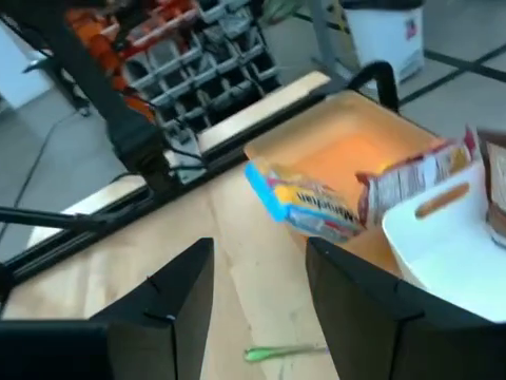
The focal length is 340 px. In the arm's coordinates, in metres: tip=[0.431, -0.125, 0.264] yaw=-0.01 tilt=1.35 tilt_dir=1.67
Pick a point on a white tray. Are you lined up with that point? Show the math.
White tray: pixel (502, 284)
Going straight down, the gripper lands: below the picture
Offset right in the picture ≈ 0.145 m
Offset up in the picture ≈ 0.118 m
Picture right, in the arm's axes = (cos(yaw), sin(yaw)) = (cos(-0.01), sin(-0.01)) = (1.000, -0.010)
Picture up, in the arm's axes = (-sin(yaw), cos(yaw)) = (0.010, 1.000)
Move = offset right × picture right + offset up × picture up = 0.145 × (1.000, -0.010) + 0.118 × (0.010, 1.000) = (0.146, 0.117) m
Target = tip + move = (0.431, -0.125) + (0.146, 0.117) = (0.577, -0.008) m
Distance to move = √(0.146² + 0.117²) = 0.187 m
Lined up (within 0.02 m)? 0.187 ≥ 0.02, so no
